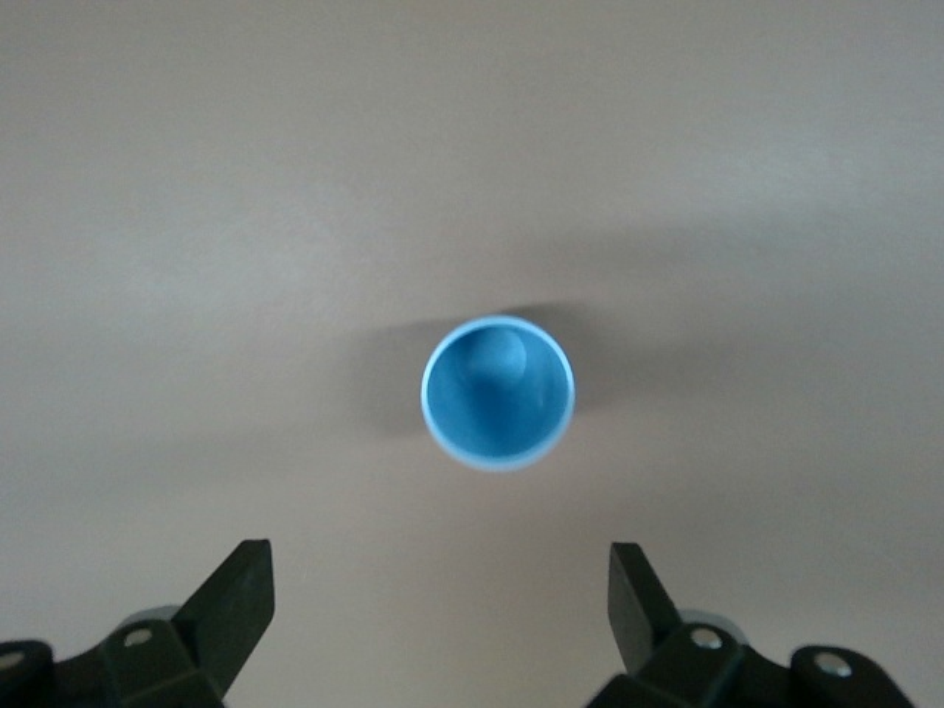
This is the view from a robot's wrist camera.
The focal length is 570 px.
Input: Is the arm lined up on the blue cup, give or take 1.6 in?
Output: yes
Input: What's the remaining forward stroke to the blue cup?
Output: 8.9 in
